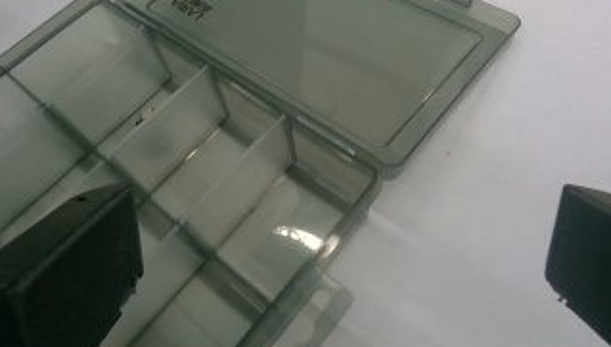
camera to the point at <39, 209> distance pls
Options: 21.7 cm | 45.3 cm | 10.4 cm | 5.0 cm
21.7 cm

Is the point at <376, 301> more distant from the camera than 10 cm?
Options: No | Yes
Yes

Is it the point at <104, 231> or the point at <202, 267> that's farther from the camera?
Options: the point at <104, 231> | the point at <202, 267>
the point at <202, 267>

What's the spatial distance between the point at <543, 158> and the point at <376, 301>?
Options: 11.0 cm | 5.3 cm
11.0 cm

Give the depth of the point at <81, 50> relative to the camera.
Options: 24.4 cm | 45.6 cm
24.4 cm

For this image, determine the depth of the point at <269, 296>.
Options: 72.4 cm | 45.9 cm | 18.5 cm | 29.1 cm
18.5 cm

